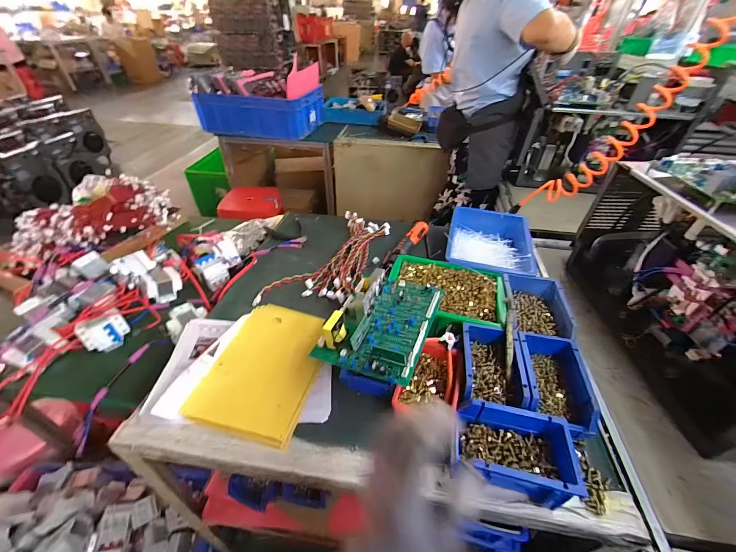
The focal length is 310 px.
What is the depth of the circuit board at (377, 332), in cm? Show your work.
Edge pixels: (397, 279), (360, 375)
Physical span ≈ 19.1 cm
Apparent span = sqrt((397 - 360)^2 + (375 - 279)^2) = 103 px
Depth = focal length * physical span / apparent span = 310 * 19.1 / 103 = 57.5 cm
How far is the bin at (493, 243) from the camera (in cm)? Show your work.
Edge pixels: (448, 235), (534, 247)
Physical span ≈ 23.5 cm
Apparent span = sqrt((534 - 448)^2 + (247 - 235)^2) = 87 px
Depth = focal length * physical span / apparent span = 310 * 23.5 / 87 = 83.7 cm
